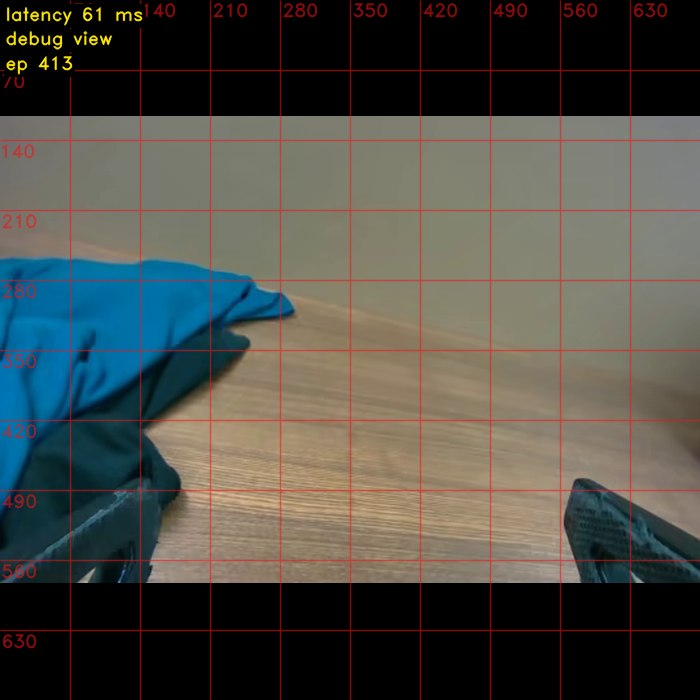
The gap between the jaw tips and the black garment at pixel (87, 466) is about twenty-one centimetres.
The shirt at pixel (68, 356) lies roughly thirty centimetres from the fingertips.
